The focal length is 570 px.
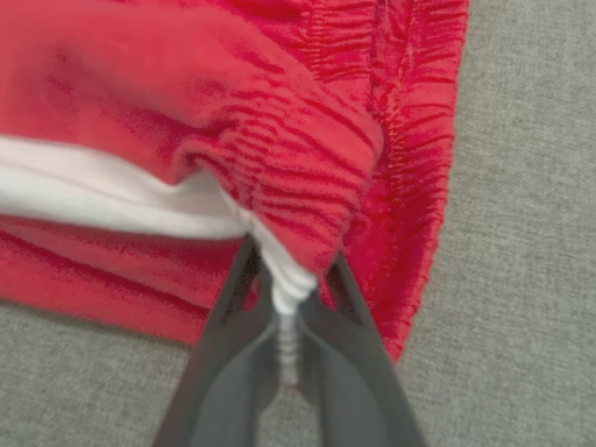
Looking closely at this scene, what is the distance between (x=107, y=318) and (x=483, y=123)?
116mm

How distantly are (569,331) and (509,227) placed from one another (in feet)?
0.10

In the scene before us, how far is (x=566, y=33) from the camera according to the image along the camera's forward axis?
7.21 inches

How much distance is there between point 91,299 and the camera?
13.9 centimetres

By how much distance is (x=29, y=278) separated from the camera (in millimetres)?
139

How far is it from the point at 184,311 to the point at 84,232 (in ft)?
0.10

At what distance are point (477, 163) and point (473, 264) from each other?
3.0 centimetres

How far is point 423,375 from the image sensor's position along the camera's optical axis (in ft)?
0.46

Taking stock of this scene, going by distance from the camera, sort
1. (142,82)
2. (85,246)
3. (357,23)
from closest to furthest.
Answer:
(142,82), (85,246), (357,23)

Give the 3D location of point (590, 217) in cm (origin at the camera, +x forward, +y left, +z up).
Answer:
(15.5, -7.7, 0.2)

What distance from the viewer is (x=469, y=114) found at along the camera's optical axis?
168 millimetres

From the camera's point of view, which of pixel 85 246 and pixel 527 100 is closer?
pixel 85 246

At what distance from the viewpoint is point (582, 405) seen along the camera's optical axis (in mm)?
137

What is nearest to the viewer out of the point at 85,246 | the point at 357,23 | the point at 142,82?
the point at 142,82

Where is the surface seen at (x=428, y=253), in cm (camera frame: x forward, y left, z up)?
(13.4, -3.0, -0.7)

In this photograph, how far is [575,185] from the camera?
0.522ft

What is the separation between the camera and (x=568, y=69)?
6.95 inches

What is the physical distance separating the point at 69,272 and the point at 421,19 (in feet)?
0.40

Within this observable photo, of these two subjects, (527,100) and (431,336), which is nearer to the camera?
(431,336)

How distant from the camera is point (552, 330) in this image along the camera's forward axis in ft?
0.47

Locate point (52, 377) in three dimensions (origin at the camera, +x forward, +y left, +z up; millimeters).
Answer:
(138, 59, -38)
